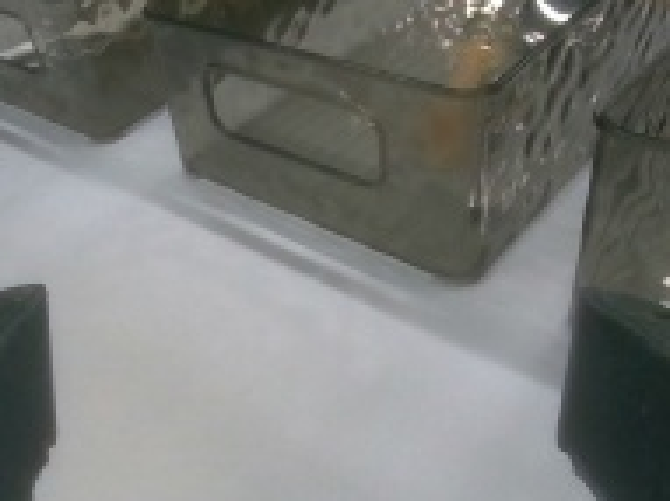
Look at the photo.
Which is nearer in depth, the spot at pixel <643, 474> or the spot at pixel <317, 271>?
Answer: It's the spot at pixel <643, 474>.
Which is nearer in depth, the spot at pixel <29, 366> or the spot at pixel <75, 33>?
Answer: It's the spot at pixel <29, 366>.
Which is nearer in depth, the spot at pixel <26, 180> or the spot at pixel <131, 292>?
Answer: It's the spot at pixel <131, 292>.
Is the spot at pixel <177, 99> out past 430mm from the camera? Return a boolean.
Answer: False
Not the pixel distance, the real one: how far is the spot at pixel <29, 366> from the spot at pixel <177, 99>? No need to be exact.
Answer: About 250mm.
